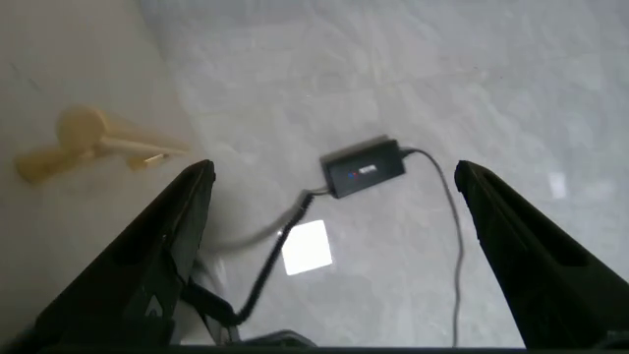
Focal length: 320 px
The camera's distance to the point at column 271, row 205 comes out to 33 in.
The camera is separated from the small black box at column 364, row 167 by 32 in.
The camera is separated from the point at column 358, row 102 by 34 in.
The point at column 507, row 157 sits 38 in from the camera.
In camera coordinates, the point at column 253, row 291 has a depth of 32 in.
